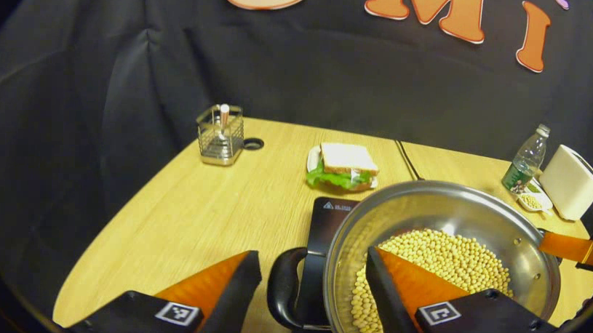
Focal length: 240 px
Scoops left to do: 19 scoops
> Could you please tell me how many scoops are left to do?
19 scoops.
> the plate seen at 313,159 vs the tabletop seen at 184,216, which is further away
plate
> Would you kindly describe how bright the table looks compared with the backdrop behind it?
The table is brightly lit, while the backdrop behind it looks much darker.
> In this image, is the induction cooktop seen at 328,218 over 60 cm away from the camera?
Nope.
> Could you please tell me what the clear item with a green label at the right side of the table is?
It is a plastic bottle.
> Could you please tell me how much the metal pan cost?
Sorry, the photo can't tell me its price.
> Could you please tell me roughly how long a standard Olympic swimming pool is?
About 50 metres.
